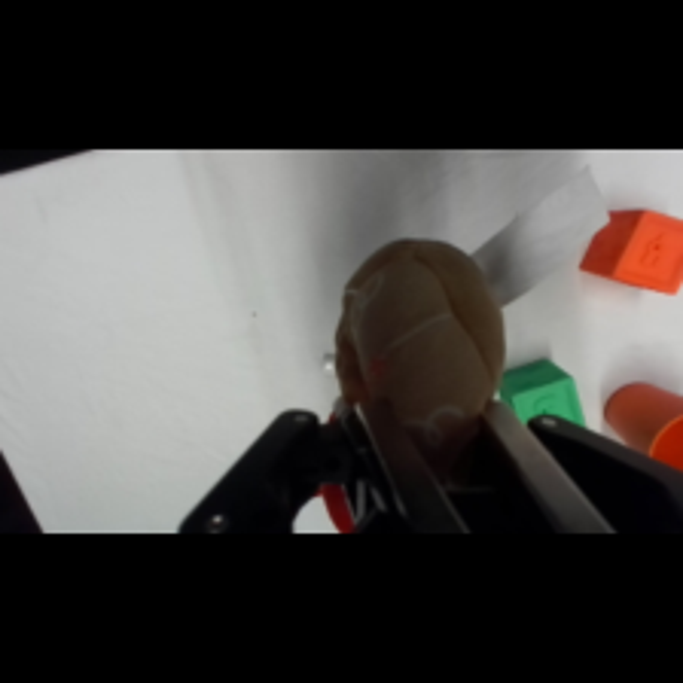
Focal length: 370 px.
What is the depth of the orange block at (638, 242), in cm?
28.5
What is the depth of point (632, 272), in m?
0.31
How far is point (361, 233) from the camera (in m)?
0.36
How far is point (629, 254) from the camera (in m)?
0.30
